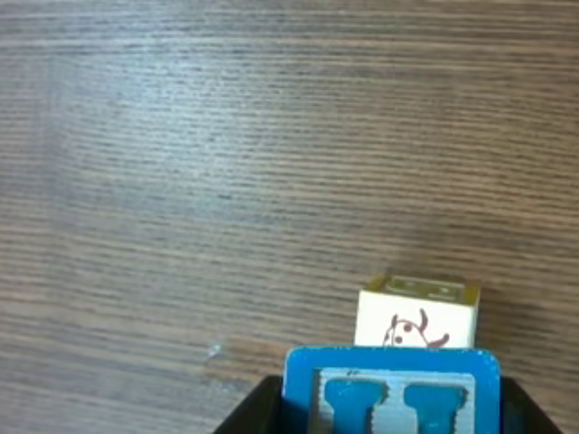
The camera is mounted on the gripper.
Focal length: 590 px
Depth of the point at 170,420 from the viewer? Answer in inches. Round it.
Roughly 8 in from the viewpoint.
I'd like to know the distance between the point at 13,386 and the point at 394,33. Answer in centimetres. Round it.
Looks like 18 cm.
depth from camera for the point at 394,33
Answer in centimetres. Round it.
Somewhere near 17 cm.
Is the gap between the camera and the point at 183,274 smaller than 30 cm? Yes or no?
yes
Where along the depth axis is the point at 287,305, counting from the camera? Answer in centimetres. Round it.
Estimated at 19 cm.
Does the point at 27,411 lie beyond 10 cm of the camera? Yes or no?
yes
